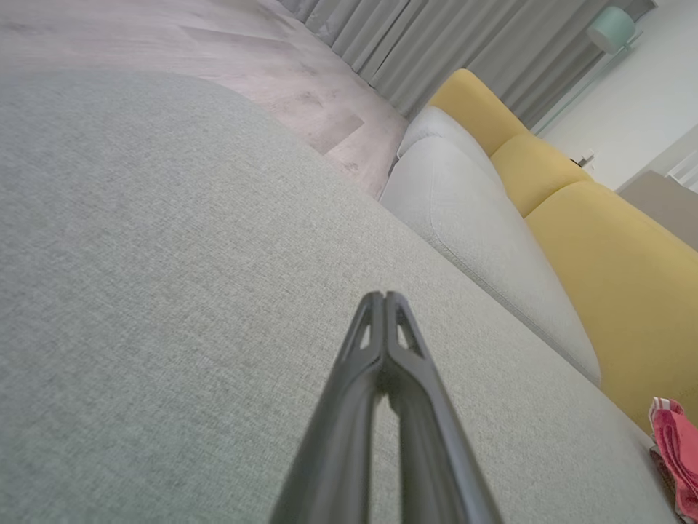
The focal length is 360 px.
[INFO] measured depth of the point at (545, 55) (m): 3.011
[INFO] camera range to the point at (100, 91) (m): 0.268
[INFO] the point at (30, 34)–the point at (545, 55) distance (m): 3.529
